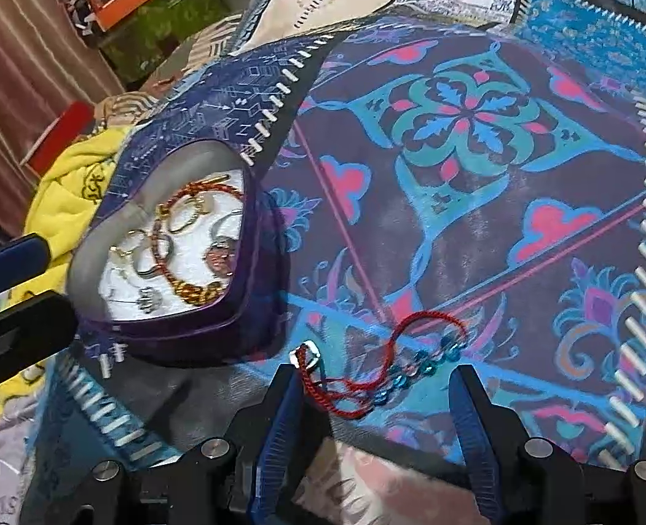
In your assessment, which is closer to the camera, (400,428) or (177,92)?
(400,428)

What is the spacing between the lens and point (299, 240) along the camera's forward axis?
16.4cm

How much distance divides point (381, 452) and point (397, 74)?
0.174 m

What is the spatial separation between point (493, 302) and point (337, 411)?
6.7 centimetres

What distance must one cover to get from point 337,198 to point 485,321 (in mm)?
82

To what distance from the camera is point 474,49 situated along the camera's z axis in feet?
0.576

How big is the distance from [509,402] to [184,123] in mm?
238

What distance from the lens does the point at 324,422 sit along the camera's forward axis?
0.121m

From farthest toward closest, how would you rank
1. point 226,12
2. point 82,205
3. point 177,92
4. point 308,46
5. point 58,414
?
point 226,12 → point 82,205 → point 177,92 → point 308,46 → point 58,414

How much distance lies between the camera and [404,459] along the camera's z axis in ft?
0.348

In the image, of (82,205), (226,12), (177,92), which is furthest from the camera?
(226,12)

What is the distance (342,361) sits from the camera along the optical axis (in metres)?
0.131

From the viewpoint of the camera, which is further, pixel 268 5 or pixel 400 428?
pixel 268 5

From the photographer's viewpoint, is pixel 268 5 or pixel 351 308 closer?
pixel 351 308

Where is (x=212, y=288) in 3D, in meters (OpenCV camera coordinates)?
(-0.039, 0.009, 0.129)

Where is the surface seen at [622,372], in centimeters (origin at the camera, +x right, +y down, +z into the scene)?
(10.3, 3.8, 9.8)

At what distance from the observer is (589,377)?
101 mm

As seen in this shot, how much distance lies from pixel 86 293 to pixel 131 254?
29 millimetres

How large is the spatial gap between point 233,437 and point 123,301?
92 mm

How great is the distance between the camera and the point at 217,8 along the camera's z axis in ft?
4.613

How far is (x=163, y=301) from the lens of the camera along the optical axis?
13.4 cm

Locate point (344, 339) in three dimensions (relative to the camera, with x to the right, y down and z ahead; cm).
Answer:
(0.8, 2.8, 13.5)

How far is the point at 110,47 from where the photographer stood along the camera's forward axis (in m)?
1.294
